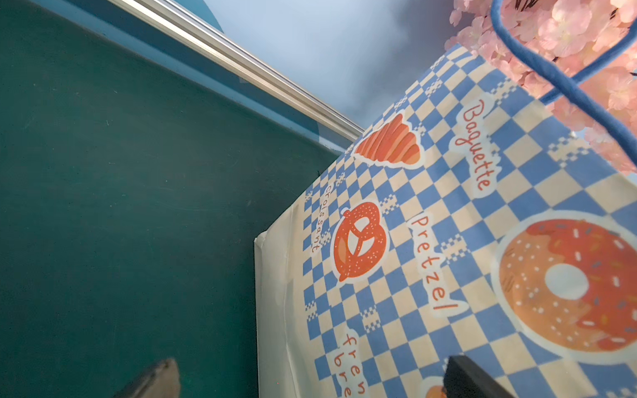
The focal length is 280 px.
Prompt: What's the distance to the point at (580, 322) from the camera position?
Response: 116mm

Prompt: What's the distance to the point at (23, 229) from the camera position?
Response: 197mm

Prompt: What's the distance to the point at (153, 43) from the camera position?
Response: 372mm

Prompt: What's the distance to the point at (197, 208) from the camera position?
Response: 305mm

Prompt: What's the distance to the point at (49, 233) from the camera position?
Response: 206mm

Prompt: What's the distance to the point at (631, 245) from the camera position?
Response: 112mm

